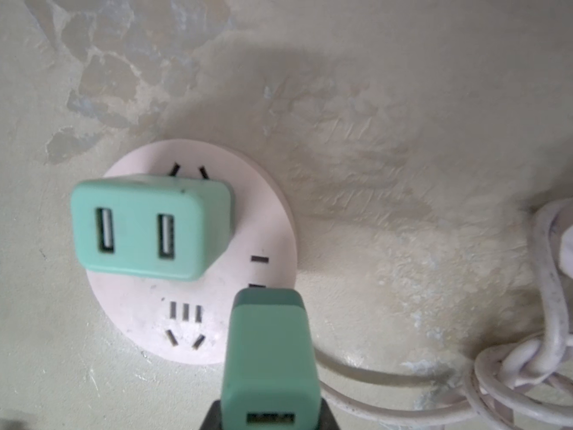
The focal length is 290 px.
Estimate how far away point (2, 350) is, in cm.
19.4
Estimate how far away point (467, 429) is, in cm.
17.8
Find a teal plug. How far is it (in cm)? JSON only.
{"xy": [270, 401], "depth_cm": 7.5}
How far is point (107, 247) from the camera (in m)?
0.101
